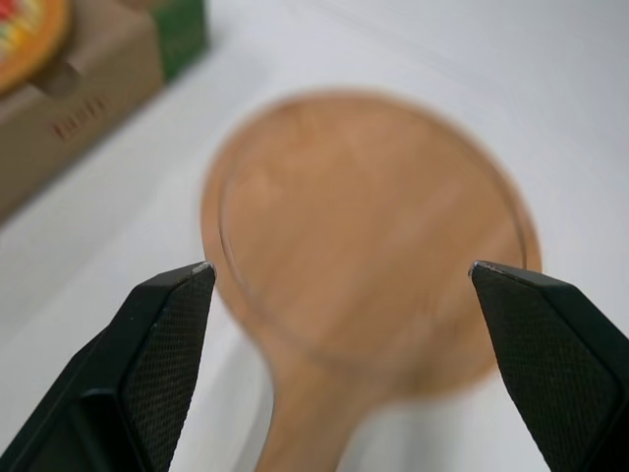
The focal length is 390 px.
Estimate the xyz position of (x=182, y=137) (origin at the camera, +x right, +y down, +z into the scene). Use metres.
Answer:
(-0.077, -0.058, 0.222)

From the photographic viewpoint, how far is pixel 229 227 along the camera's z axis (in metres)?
0.198

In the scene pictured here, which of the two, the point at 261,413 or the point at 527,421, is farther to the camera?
the point at 261,413

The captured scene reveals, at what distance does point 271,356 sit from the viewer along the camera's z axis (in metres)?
0.175

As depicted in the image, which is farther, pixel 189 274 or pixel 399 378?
pixel 399 378

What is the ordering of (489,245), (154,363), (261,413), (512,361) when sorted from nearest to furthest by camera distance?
(154,363) < (512,361) < (261,413) < (489,245)

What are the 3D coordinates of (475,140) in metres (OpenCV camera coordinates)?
(0.105, -0.064, 0.252)

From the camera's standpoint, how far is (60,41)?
21.6cm

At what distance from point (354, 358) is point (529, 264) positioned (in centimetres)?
11.8

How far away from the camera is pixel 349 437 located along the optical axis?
0.165 metres

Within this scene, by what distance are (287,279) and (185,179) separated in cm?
8.1

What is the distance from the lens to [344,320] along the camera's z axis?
0.598 ft

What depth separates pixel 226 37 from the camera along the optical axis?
260 mm

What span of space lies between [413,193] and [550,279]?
0.481 ft

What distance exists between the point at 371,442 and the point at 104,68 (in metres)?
0.226

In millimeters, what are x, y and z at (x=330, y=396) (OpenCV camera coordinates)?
(7, 70, 167)

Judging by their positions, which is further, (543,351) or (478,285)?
(478,285)

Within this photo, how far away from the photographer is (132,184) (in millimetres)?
204

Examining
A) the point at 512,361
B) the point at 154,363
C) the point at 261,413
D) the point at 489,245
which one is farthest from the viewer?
the point at 489,245

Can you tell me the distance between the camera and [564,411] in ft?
0.223

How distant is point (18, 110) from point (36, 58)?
0.054m

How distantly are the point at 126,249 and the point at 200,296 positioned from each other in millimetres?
116

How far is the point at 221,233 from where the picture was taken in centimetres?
19.6
